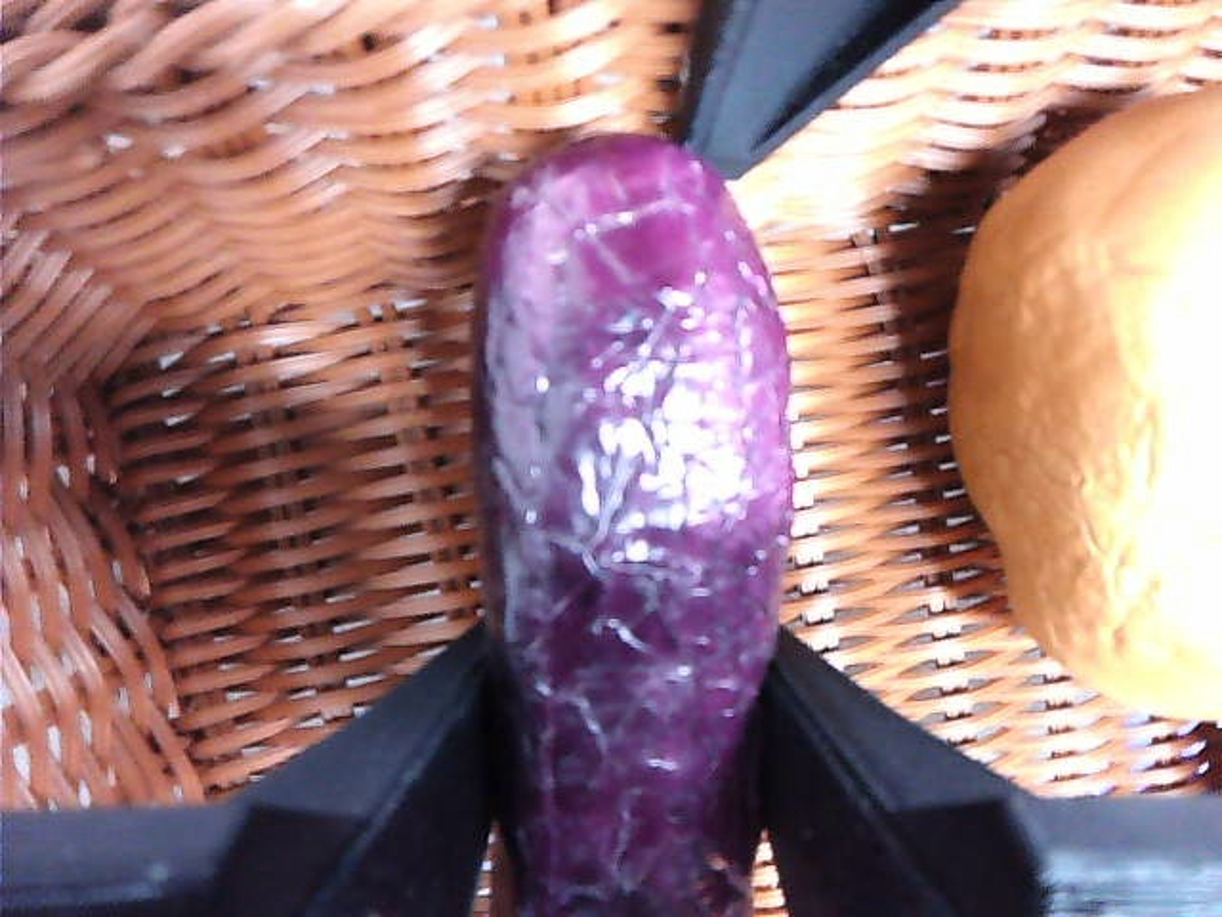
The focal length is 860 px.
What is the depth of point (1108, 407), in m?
0.123
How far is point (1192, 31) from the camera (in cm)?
13.1
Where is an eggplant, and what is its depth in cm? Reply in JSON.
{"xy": [634, 362], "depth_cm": 8.0}
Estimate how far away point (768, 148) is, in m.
0.124
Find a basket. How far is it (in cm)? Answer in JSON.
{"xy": [249, 182], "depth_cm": 11.8}
